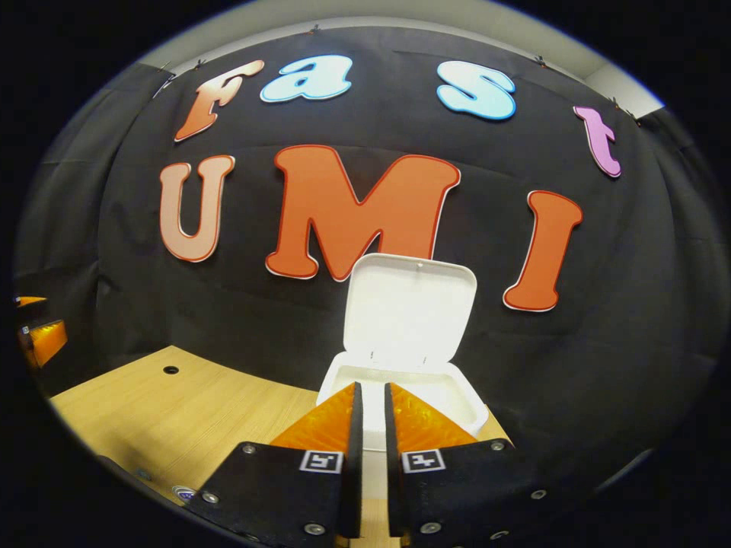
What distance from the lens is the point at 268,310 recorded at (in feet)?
1.676

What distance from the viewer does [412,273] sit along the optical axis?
0.334 metres

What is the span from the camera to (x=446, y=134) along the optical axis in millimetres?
386

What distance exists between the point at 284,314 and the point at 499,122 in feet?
2.222

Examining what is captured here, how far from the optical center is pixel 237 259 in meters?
0.488

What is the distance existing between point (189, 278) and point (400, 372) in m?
0.572

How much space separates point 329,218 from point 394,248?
13.8 centimetres

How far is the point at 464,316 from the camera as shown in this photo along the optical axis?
33.8 cm

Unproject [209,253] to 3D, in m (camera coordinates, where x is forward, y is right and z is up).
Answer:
(0.491, -0.371, 0.059)

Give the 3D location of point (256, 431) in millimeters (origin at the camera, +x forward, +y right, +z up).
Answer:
(367, -228, -367)

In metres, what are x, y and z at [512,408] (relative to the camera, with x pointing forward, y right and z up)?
(0.480, 0.402, -0.415)

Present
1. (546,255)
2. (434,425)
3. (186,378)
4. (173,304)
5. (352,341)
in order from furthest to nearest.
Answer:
1. (173,304)
2. (186,378)
3. (546,255)
4. (352,341)
5. (434,425)

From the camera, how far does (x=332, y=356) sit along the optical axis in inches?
20.58

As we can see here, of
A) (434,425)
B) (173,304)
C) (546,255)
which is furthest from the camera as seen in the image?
(173,304)

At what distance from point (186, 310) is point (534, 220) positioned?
90.7 centimetres

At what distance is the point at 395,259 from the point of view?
0.332m

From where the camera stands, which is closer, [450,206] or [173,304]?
[450,206]

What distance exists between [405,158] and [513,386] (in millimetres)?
662

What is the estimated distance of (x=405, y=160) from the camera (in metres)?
0.405

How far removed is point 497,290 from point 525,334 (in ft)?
0.509

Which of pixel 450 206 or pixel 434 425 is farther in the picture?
pixel 450 206

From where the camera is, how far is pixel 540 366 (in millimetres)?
466
